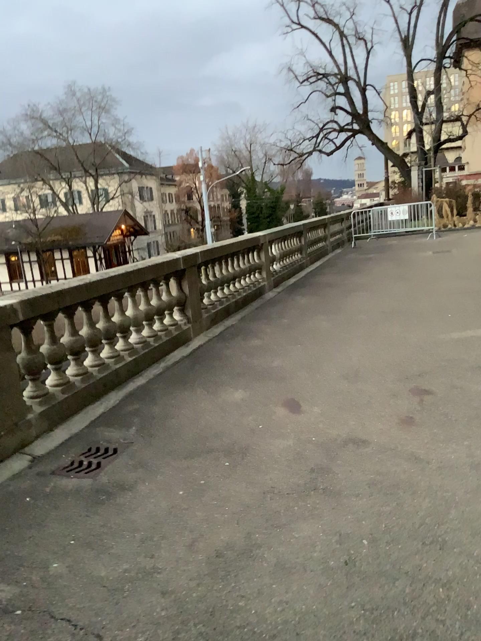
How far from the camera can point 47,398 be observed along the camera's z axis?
4234mm

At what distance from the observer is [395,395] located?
398 cm

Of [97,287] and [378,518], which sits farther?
[97,287]

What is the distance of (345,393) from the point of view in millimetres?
4160

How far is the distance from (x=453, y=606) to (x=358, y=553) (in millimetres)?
436

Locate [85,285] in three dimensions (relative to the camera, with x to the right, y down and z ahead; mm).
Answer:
(-1388, -252, 4770)

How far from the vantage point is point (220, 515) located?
8.75 feet

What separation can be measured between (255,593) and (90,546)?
95 centimetres

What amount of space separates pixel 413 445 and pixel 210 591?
1.58 m

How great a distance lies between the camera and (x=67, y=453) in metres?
3.77

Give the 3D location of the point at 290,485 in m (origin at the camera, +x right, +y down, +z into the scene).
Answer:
(0.28, 0.94, 2.88)

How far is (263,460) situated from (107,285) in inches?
99.0

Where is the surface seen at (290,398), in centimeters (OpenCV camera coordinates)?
(40, 66, 415)

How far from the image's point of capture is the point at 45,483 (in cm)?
334

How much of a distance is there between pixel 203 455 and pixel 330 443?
2.68 feet

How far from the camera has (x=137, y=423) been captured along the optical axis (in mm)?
4121

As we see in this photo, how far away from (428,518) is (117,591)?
1.41 m

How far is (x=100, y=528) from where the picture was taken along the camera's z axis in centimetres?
273

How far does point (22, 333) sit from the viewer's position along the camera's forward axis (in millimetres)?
3924
